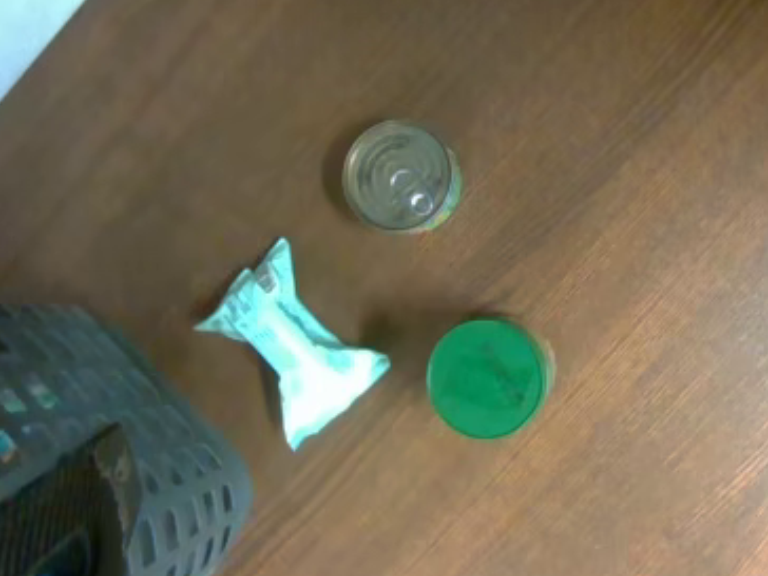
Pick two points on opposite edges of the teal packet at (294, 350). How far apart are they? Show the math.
Actual span: about 11.6 cm
Endpoints: (235, 280), (345, 411)
Span in pixels = sqrt((345 - 235)^2 + (411 - 280)^2) = 171 px
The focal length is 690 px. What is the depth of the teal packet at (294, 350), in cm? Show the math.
Depth = focal length * actual span / span in pixels = 690 * 11.6 / 171 = 46.8 cm
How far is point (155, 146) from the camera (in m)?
0.53
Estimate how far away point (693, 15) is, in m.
0.47
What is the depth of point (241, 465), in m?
0.47
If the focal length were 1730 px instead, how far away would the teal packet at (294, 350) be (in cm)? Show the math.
Depth = focal length * actual span / span in pixels = 1730 * 11.6 / 171 = 117.4 cm
